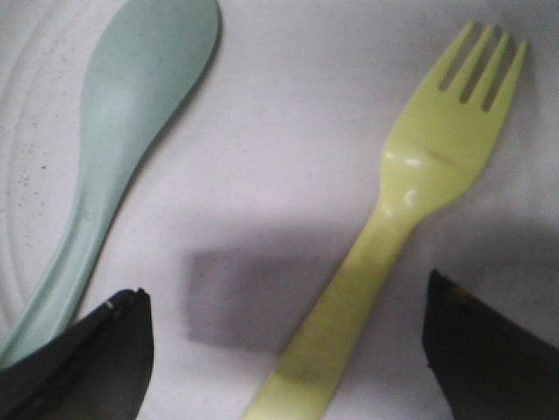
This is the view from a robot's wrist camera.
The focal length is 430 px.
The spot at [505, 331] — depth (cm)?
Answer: 8.5 centimeters
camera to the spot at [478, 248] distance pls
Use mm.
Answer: 125 millimeters
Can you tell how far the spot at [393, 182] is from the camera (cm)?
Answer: 12.3 centimeters
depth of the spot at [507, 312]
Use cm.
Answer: 12.3 centimeters
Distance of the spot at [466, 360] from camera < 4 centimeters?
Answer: no
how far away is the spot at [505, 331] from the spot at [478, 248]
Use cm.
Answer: 4.3 centimeters
